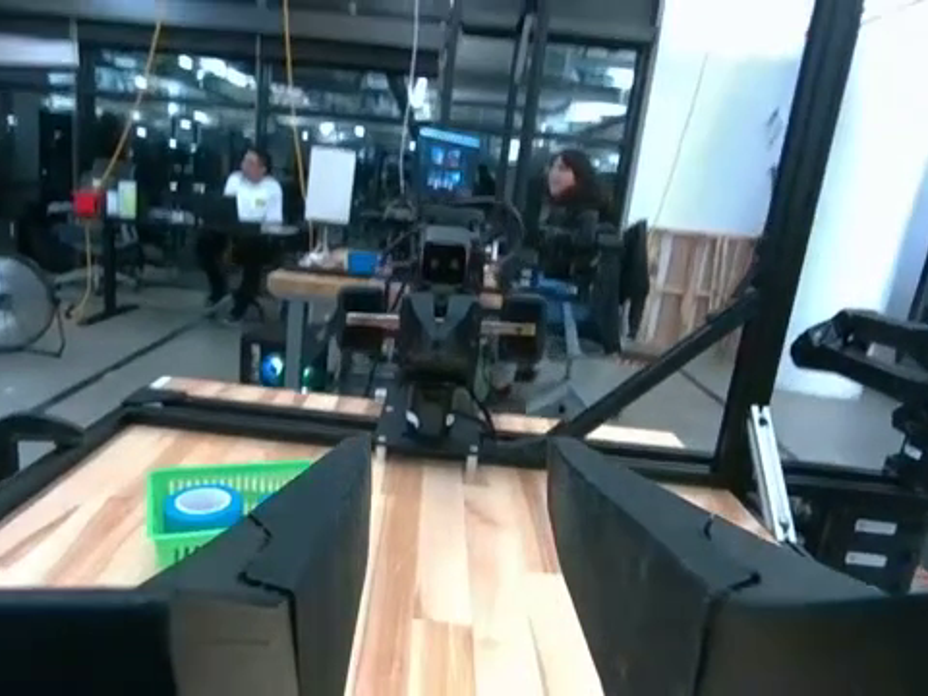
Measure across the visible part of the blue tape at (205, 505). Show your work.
Real size ≈ 5.8 cm
Edge pixels: (165, 511), (242, 504)
Size in the image = √((242 - 165)² + (511 - 504)²) = 77 px
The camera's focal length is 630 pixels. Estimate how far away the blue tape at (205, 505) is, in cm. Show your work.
Distance = focal length · real size / size in the image = 630 · 5.8 / 77 = 47.5 cm
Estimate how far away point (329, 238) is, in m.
2.537
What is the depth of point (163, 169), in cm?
510.3
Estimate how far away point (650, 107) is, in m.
4.790
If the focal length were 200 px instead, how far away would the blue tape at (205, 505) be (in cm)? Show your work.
Distance = focal length · real size / size in the image = 200 · 5.8 / 77 = 15.1 cm
